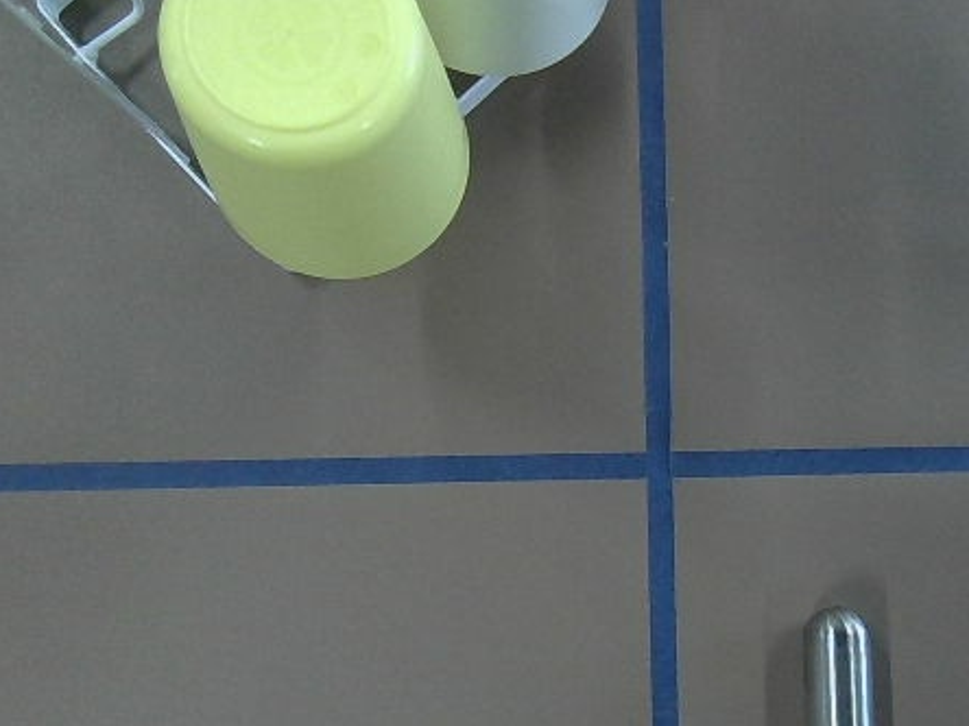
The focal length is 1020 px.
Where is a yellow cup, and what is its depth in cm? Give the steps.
Pixel: (300, 57)
Edges: (192, 145), (432, 47)
Size in pixels = sqrt((432 - 192)^2 + (145 - 47)^2) = 259 px
True size ≈ 5.9 cm
Depth = focal length * true size / size in pixels = 1020 * 5.9 / 259 = 23.2 cm
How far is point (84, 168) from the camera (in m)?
0.372
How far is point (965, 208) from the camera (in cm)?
39.1
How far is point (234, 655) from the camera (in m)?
0.370
